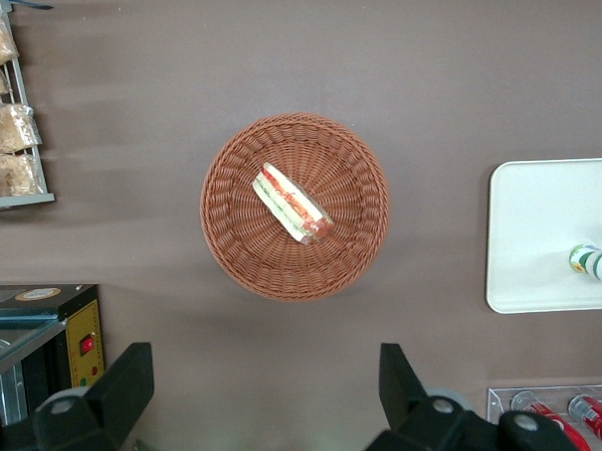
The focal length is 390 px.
Range to the point at column 164, row 437? Report lengths in millimeters.
approximately 686 mm
Range to the gum at column 594, row 264? Report lengths in millimeters.
approximately 600 mm
Range to the tray at column 544, row 230? Report lengths in millimeters.
approximately 648 mm
